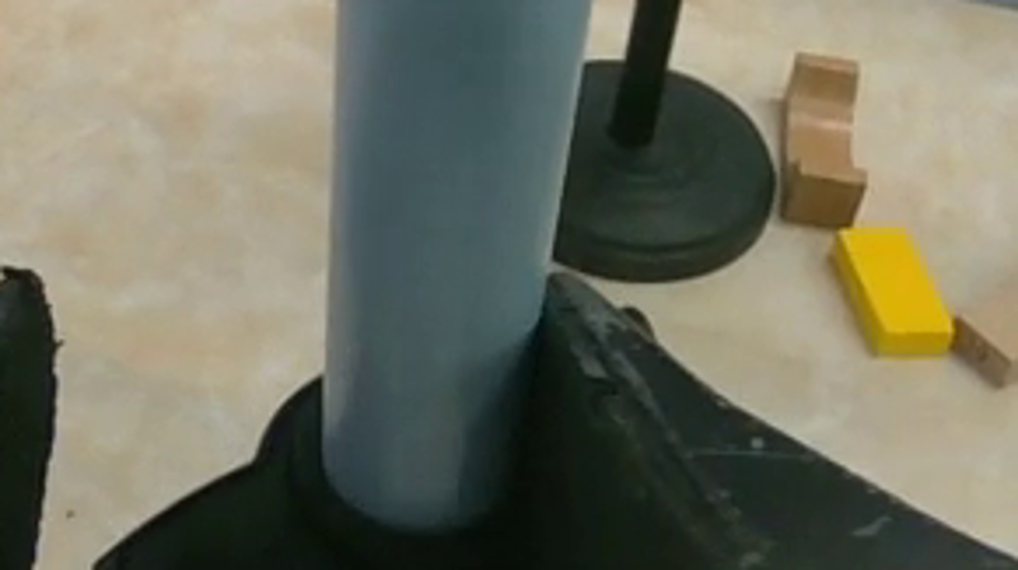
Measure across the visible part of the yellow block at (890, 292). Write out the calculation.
Physical span ≈ 5.2 cm
Edge pixels: (858, 227), (922, 356)
Apparent span = sqrt((922 - 858)^2 + (356 - 227)^2) = 144 px
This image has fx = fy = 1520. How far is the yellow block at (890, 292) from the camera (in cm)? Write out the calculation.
Depth = focal length * physical span / apparent span = 1520 * 5.2 / 144 = 54.9 cm
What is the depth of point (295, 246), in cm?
55.6
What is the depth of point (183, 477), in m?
0.476
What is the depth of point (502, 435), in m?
0.133
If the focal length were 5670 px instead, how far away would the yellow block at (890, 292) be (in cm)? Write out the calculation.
Depth = focal length * physical span / apparent span = 5670 * 5.2 / 144 = 204.8 cm
